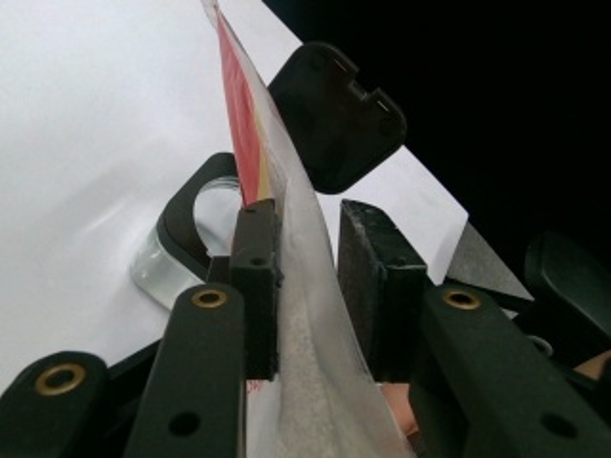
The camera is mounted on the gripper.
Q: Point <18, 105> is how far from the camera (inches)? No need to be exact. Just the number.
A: 10
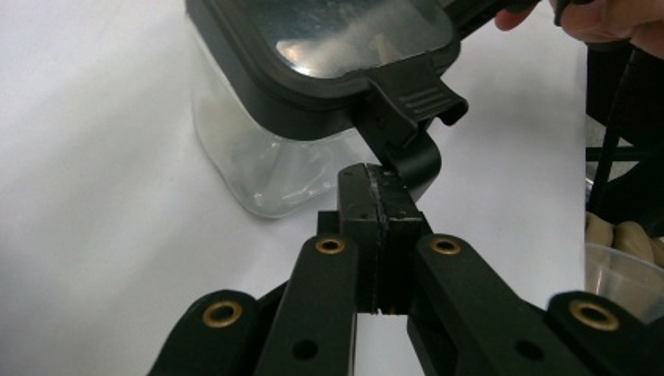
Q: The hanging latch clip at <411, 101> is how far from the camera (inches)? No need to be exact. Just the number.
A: 4
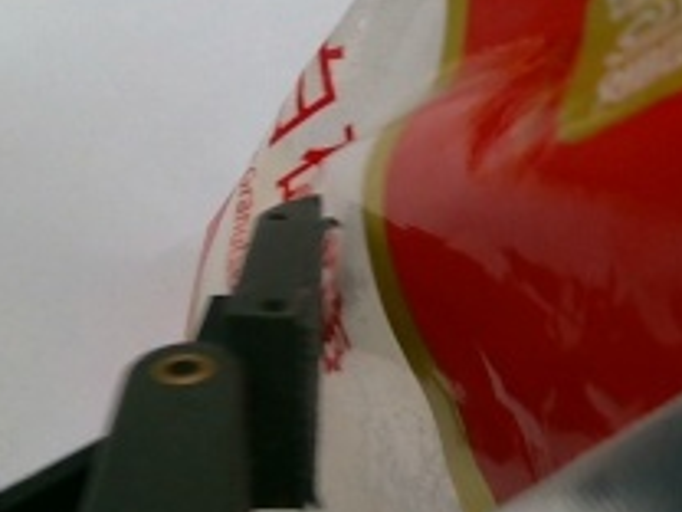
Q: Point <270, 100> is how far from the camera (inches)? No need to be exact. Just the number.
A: 11
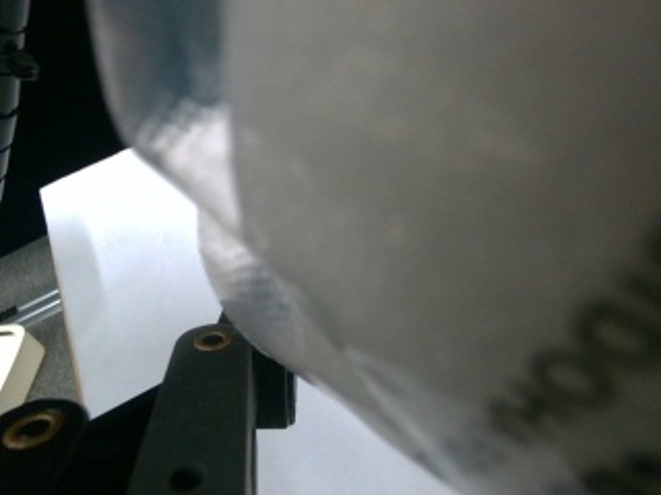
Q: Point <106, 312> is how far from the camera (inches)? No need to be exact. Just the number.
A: 11
